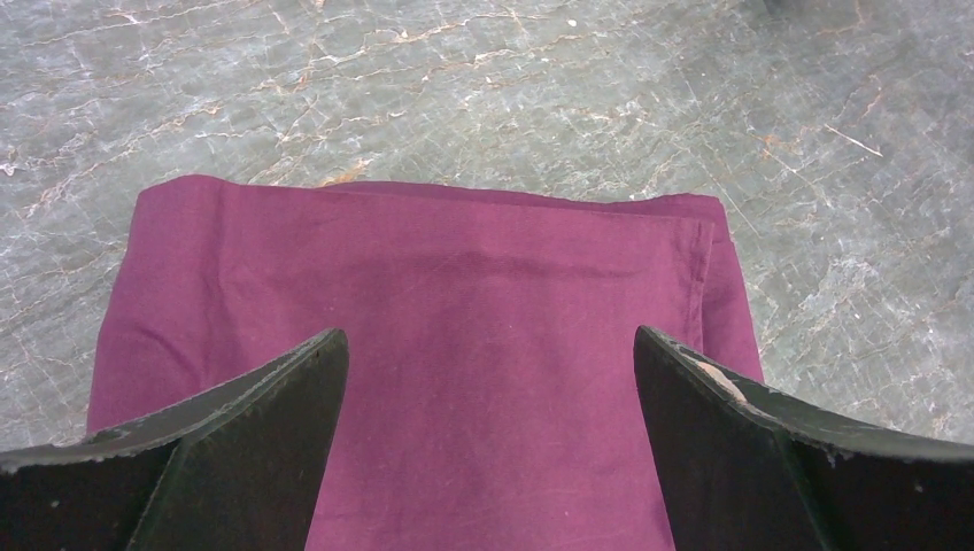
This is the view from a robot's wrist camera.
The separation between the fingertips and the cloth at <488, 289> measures 14.3 cm.
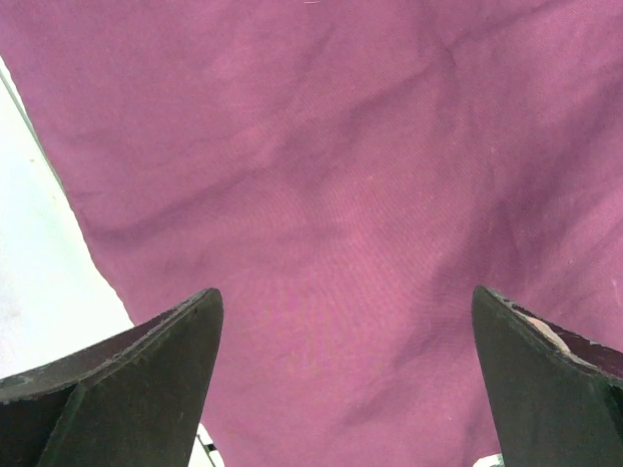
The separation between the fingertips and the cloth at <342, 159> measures 15.9 cm.
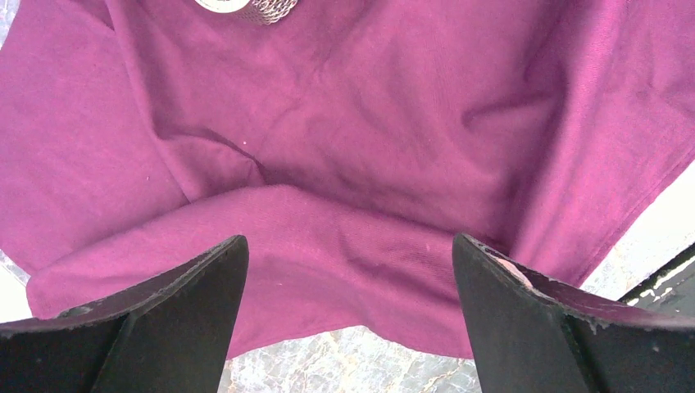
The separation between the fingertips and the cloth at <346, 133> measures 15.2 cm.
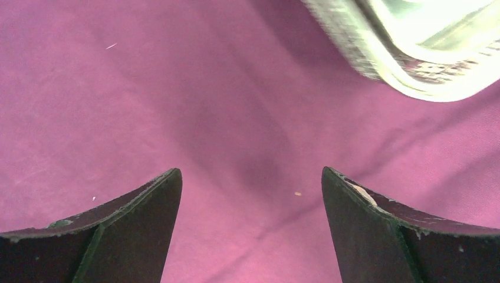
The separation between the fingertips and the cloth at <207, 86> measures 7.9 cm.
